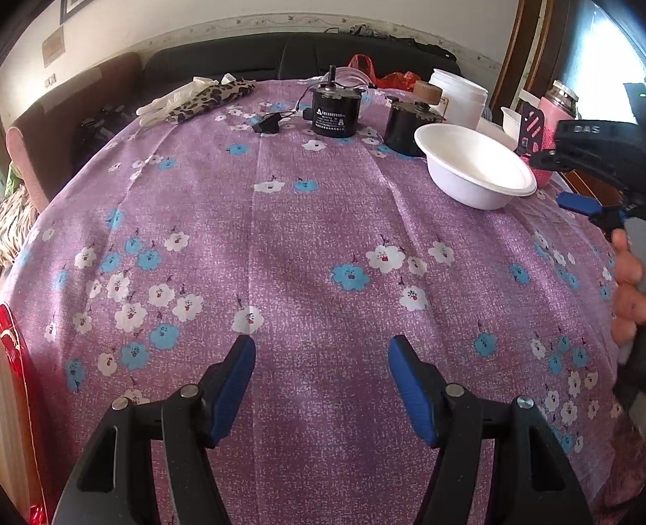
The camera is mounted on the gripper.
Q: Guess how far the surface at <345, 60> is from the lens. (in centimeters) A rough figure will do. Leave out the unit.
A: 97
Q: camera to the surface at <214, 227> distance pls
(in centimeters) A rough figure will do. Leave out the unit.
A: 18
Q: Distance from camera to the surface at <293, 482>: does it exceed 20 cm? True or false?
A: false
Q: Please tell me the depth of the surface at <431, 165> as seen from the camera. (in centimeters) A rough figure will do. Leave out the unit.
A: 21
